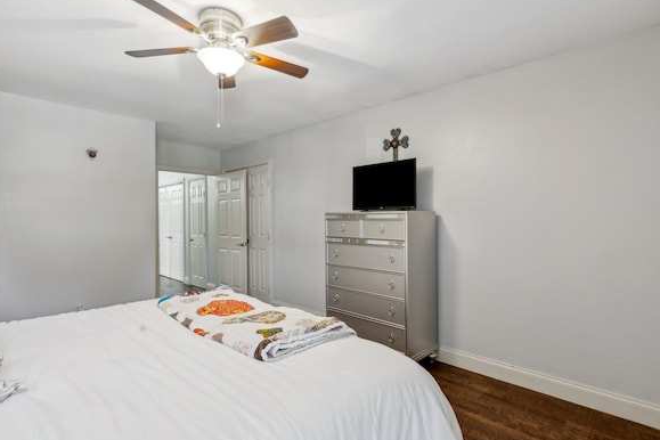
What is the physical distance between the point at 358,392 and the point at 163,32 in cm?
230

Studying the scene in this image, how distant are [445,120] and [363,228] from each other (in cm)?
120

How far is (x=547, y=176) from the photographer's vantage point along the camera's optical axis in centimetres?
245

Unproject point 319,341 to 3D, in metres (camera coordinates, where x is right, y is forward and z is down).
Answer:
(-0.05, 1.65, 0.58)

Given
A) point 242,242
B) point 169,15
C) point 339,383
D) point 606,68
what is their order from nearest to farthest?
1. point 339,383
2. point 169,15
3. point 606,68
4. point 242,242

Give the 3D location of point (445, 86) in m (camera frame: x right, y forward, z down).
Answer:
(1.02, 2.99, -1.18)

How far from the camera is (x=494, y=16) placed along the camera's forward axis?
1.95 metres

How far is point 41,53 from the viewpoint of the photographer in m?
2.46

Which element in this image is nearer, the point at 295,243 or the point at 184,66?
the point at 184,66

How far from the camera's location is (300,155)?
4371mm

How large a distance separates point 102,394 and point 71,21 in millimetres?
2082

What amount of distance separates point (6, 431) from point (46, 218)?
312 centimetres

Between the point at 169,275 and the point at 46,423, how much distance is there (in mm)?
7056

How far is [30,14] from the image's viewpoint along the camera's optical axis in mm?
1988

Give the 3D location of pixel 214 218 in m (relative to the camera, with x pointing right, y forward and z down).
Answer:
(-1.95, 5.93, -0.03)

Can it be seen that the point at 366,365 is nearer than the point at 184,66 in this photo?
Yes

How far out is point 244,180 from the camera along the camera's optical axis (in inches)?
201

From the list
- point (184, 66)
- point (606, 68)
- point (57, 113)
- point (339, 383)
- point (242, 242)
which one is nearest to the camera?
point (339, 383)

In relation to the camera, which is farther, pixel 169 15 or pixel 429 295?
pixel 429 295

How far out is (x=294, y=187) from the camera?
446cm

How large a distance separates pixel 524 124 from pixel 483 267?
1152mm

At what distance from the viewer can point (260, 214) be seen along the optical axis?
4.96 metres

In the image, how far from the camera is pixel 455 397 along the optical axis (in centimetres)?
245
